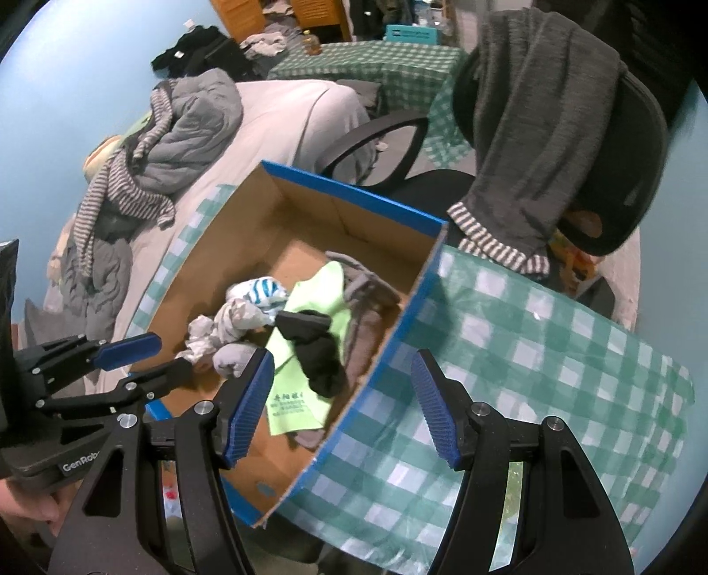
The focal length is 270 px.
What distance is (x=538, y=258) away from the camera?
45.2 centimetres

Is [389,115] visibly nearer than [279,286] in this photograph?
No

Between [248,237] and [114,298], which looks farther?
[114,298]

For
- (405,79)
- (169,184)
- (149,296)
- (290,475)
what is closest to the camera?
(290,475)

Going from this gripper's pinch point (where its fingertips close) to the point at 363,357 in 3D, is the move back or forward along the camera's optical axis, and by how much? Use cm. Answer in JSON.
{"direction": "forward", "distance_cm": 14.3}

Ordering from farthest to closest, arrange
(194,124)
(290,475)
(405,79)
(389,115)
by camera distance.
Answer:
(405,79), (194,124), (389,115), (290,475)

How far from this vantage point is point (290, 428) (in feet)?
0.84

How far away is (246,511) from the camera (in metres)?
0.17

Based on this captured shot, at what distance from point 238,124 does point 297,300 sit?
1.04 metres

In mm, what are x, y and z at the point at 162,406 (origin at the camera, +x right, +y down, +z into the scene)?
(-201, 134, 234)

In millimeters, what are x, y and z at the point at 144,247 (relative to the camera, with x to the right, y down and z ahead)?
(-801, -158, 887)

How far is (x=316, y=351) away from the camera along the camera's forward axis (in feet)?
0.78

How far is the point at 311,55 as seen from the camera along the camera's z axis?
4.322 feet

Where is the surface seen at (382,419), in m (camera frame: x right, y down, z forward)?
(0.044, 0.143, 0.268)

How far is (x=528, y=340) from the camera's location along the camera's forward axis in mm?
252

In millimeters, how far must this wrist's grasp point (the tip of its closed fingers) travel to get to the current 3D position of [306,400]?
162

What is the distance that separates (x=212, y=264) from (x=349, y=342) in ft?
0.62

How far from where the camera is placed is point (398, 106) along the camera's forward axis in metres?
1.26

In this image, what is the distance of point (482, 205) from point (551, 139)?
0.23 meters

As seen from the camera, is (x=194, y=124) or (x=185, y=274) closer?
(x=185, y=274)

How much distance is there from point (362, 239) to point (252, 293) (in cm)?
14.8

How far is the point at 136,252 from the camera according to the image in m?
0.90

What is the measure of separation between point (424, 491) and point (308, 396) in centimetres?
16.9

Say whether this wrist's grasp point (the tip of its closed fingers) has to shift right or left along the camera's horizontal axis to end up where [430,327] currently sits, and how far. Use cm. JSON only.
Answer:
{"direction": "right", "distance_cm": 9.6}

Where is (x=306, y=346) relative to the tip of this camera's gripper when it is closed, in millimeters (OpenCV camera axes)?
(-33, 17, 112)

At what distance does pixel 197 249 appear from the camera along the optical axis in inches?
10.88

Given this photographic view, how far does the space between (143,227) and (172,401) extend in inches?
40.50
